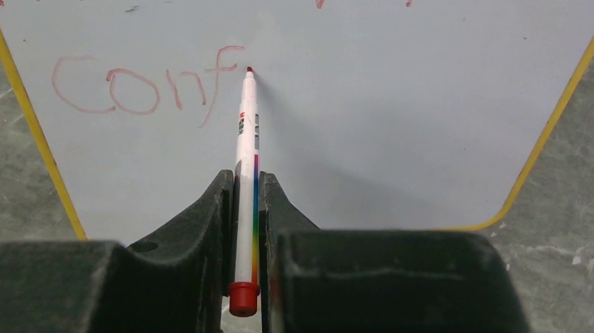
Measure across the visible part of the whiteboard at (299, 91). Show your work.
Actual size ~ 33.6 cm
Edges: (26, 91), (563, 91)
Size in the image = 563 - 26 = 537 px
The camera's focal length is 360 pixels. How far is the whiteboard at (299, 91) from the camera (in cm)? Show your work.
Depth = focal length * actual size / size in the image = 360 * 33.6 / 537 = 22.5 cm
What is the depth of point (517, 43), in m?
0.21
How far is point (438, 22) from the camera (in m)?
0.20
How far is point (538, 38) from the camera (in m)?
0.21
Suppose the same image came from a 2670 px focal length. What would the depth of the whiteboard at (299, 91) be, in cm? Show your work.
Depth = focal length * actual size / size in the image = 2670 * 33.6 / 537 = 167.1 cm
